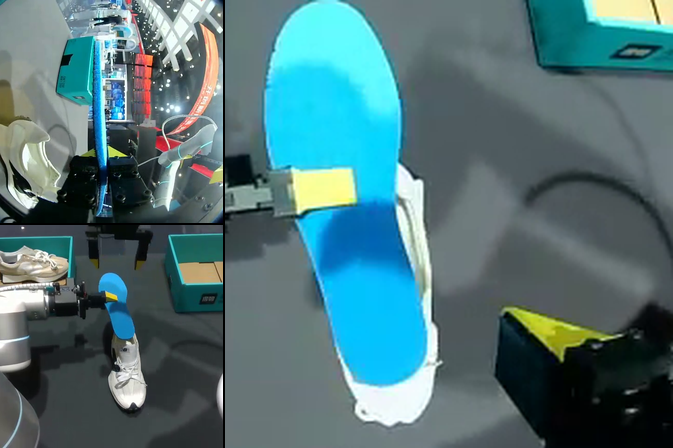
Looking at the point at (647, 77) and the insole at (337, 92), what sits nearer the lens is the insole at (337, 92).
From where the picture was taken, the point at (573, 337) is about 96 millimetres away.
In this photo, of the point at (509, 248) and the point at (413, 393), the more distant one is the point at (509, 248).
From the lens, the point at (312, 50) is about 256 millimetres away.
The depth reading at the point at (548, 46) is 483 millimetres.
